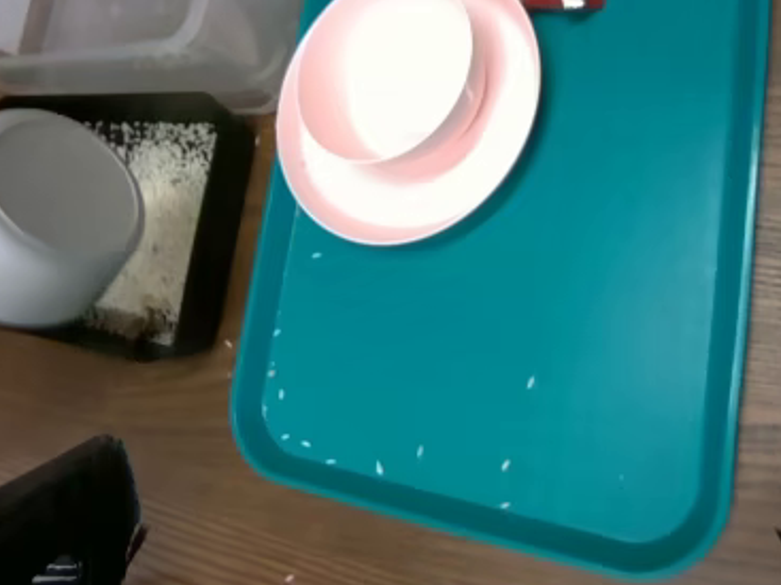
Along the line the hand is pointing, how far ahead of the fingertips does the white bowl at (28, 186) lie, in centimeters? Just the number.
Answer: 24.3
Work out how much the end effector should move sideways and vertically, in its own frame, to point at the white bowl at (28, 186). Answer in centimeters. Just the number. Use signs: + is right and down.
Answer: [-21.6, 5.4]
